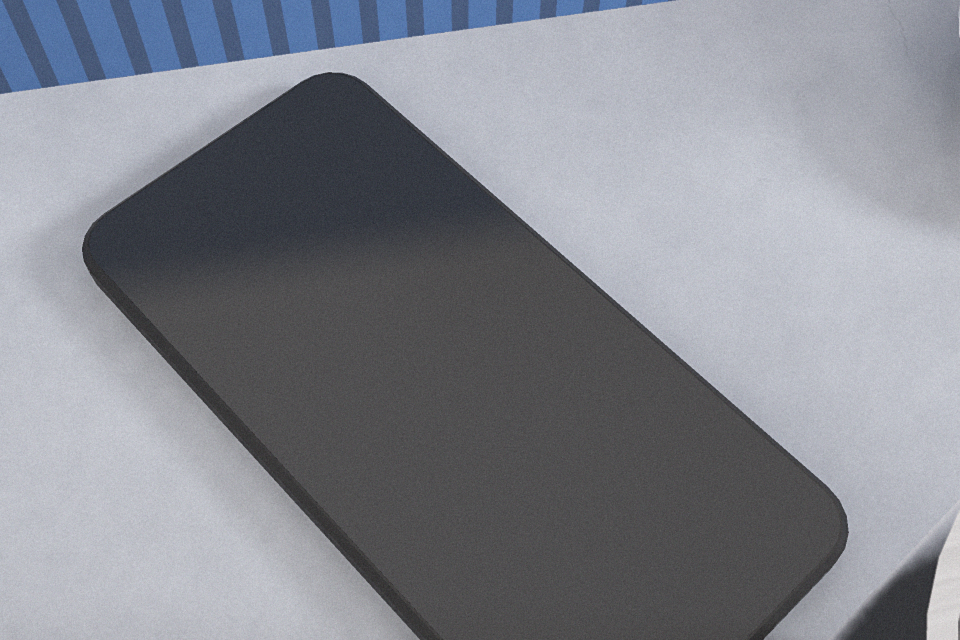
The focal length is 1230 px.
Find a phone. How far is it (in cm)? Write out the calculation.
Position in the image: (456, 389)
Edges: (333, 543), (575, 266)
Apparent span = sqrt((575 - 333)^2 + (543 - 266)^2) = 368 px
Actual span: about 7.6 cm
Distance = focal length * actual span / apparent span = 1230 * 7.6 / 368 = 25.4 cm
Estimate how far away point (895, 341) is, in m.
0.26
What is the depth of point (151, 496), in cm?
23.9
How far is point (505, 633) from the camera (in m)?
0.22
